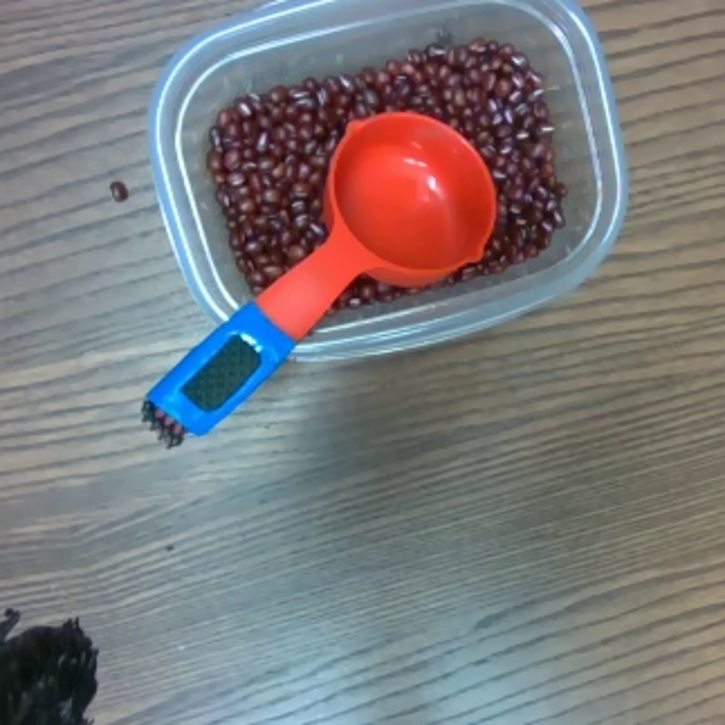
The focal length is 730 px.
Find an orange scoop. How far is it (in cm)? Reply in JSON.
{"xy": [409, 198], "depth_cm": 27.3}
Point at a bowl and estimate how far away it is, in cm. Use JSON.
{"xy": [295, 41], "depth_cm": 24.6}
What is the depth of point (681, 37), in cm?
32.7
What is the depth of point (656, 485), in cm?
35.8
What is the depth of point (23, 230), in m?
0.30
